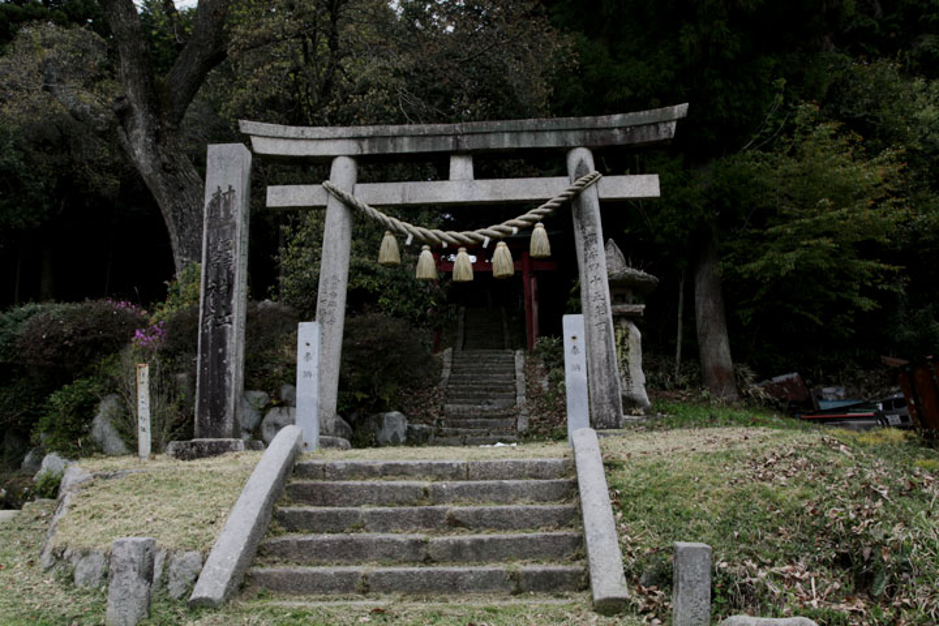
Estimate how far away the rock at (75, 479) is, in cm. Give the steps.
Edge pixels: (58, 491), (90, 473)
Actual size ≈ 35.4 cm
Size in pixels = √((90 - 58)² + (491 - 473)²) = 37 px
Focal length ≈ 760 px
Distance = focal length × actual size / size in pixels = 760 × 35.4 / 37 = 727.1 cm
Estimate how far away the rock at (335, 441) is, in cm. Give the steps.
Edge pixels: (319, 441), (351, 444)
Actual size ≈ 35.4 cm
Size in pixels = √((351 - 319)² + (444 - 441)²) = 32 px
Distance = focal length × actual size / size in pixels = 760 × 35.4 / 32 = 840.8 cm
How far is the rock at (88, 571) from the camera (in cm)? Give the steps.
Edge pixels: (91, 551), (91, 588)
Actual size ≈ 27.7 cm
Size in pixels = 588 - 551 = 37 px
Distance = focal length × actual size / size in pixels = 760 × 27.7 / 37 = 569.0 cm
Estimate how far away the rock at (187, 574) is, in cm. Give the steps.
Edge pixels: (190, 550), (174, 599)
Actual size ≈ 35.5 cm
Size in pixels = √((190 - 174)² + (599 - 550)²) = 52 px
Distance = focal length × actual size / size in pixels = 760 × 35.5 / 52 = 518.8 cm
